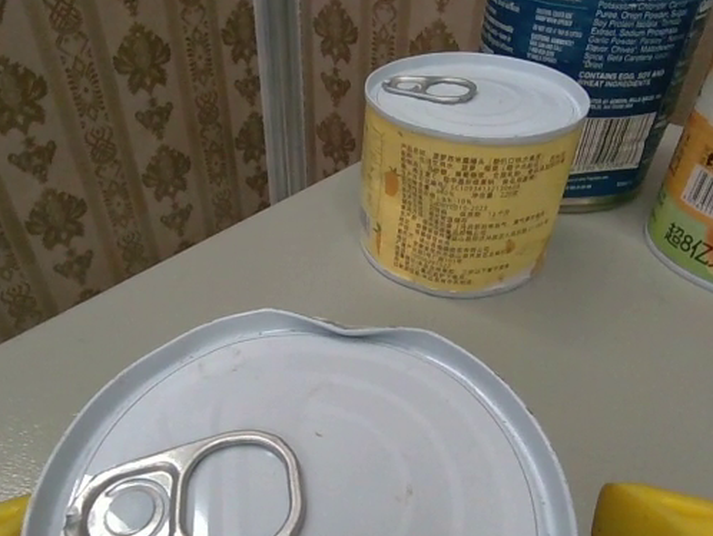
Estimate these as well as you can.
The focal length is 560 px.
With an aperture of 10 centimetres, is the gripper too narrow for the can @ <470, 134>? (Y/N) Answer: N.
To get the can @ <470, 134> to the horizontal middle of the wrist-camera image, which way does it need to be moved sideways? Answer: left
